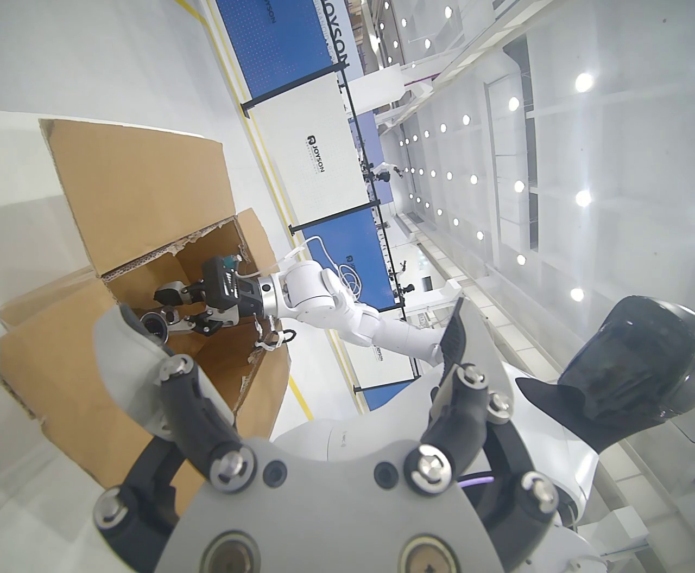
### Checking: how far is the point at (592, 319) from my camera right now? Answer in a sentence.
The distance between the lens and the point at (592, 319) is 4.44 m.

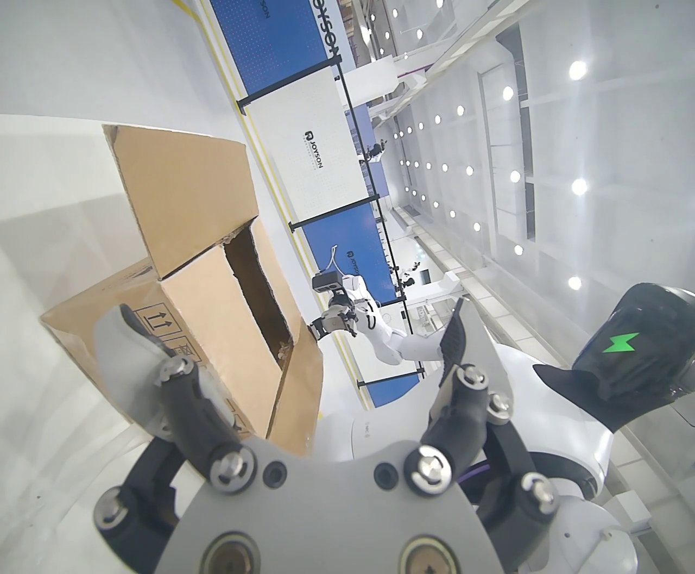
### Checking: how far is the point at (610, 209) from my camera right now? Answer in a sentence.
The distance between the lens and the point at (610, 209) is 3.75 m.

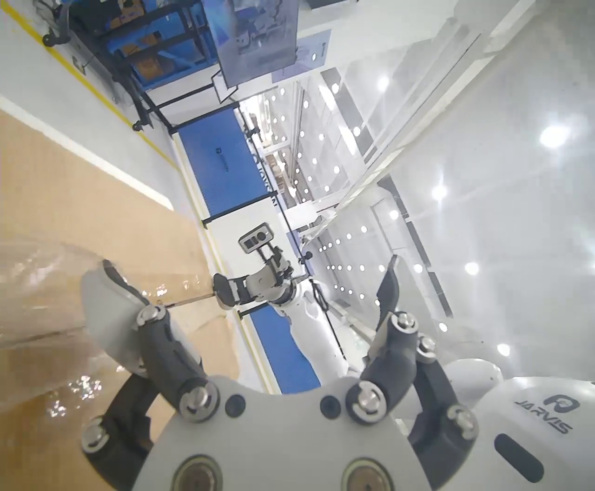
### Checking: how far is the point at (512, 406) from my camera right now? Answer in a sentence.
The distance between the lens and the point at (512, 406) is 0.25 m.

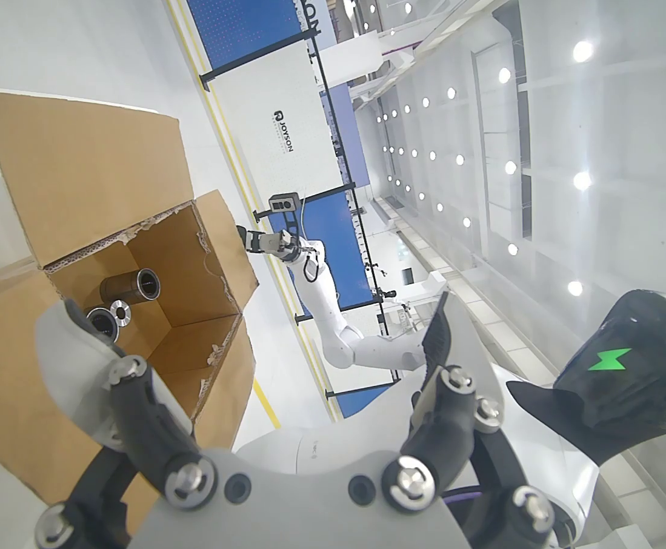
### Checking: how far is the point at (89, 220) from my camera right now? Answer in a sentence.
The distance between the lens and the point at (89, 220) is 0.23 m.

